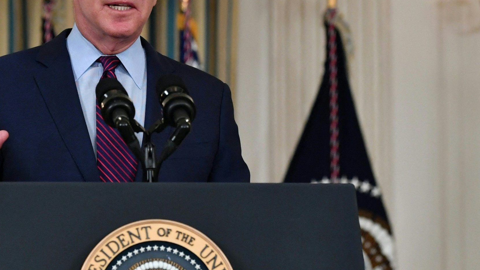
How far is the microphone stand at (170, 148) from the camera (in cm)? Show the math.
Opposite edges: (185, 118), (144, 180)
Actual span across the line of sight ≈ 12.5 cm
Span in pixels = √((185 − 144)² + (180 − 118)²) = 74 px
Focal length ≈ 1700 px
Depth = focal length × actual span ÷ span in pixels = 1700 × 12.5 ÷ 74 = 287.2 cm
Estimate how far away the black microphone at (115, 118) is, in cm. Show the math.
Opposite edges: (106, 77), (138, 159)
Actual span across the line of sight ≈ 14.8 cm
Span in pixels = √((138 − 106)² + (159 − 77)²) = 88 px
Depth = focal length × actual span ÷ span in pixels = 1700 × 14.8 ÷ 88 = 285.9 cm
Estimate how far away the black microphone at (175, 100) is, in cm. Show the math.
Opposite edges: (164, 75), (176, 126)
Actual span across the line of sight ≈ 9.0 cm
Span in pixels = √((176 − 164)² + (126 − 75)²) = 52 px
Depth = focal length × actual span ÷ span in pixels = 1700 × 9.0 ÷ 52 = 294.2 cm
